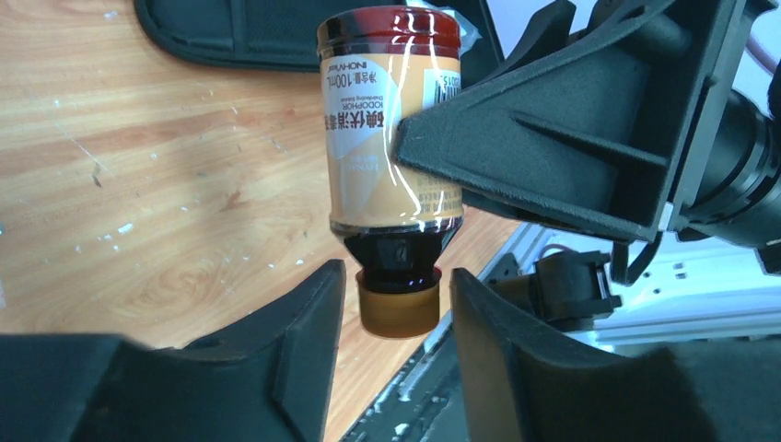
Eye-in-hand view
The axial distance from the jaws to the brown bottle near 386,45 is 2.5 cm.
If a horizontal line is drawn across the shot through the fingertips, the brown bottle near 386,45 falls above it.
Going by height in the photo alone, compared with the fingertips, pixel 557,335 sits lower.
